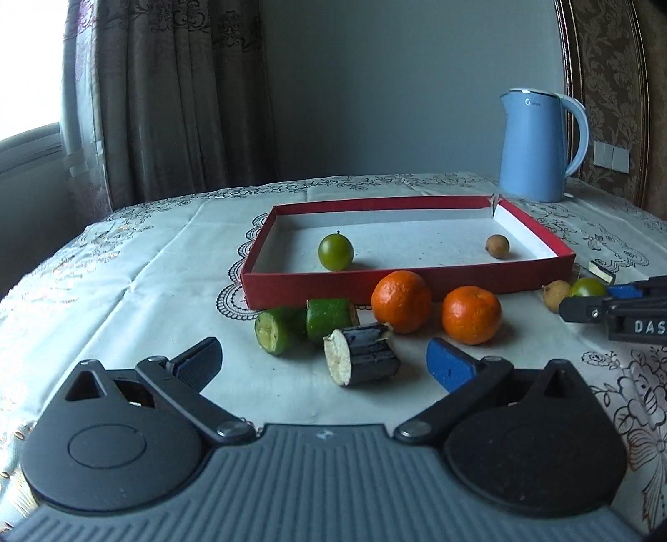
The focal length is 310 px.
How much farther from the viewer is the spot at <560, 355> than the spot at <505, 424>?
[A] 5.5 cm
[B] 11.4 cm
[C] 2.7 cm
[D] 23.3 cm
B

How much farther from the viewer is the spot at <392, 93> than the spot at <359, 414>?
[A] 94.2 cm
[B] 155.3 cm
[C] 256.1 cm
A

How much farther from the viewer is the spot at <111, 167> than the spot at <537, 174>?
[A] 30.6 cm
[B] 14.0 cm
B

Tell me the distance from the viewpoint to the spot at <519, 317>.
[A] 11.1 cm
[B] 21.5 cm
B

